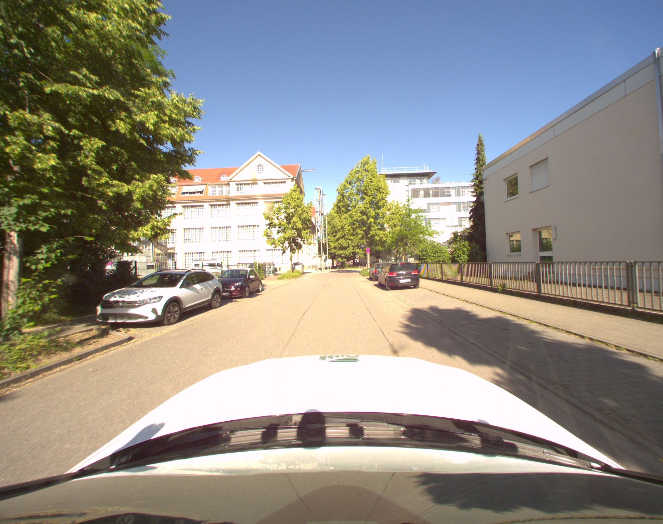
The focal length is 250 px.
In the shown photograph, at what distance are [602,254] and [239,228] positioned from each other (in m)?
53.6

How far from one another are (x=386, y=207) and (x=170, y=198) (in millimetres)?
22705

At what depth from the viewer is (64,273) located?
7.52m

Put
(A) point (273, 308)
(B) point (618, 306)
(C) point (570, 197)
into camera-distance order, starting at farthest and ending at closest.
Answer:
(C) point (570, 197) > (A) point (273, 308) > (B) point (618, 306)

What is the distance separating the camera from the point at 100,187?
5.14 metres

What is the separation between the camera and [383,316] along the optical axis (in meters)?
6.94

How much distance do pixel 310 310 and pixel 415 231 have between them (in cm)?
3949

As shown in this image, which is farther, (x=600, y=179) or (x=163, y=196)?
(x=600, y=179)

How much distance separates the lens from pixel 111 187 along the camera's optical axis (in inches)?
210

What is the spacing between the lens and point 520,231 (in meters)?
15.6

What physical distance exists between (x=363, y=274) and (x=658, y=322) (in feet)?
74.6

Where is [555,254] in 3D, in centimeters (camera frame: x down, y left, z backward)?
(-31, -1151, -1301)

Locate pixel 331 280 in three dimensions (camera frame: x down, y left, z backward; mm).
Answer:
(1753, 381, -22086)

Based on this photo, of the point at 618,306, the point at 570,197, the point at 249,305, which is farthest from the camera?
the point at 570,197

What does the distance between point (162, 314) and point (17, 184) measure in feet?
12.4

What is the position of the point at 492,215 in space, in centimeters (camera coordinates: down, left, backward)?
(-327, -1146, -1817)

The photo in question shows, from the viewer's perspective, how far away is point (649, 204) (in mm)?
9036

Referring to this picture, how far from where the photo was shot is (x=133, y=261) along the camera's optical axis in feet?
35.7

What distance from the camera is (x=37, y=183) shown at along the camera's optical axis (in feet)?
14.8

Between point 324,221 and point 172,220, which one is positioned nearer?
point 172,220

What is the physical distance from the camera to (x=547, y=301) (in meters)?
7.44

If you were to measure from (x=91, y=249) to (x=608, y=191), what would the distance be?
20.4 metres

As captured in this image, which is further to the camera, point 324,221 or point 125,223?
point 324,221
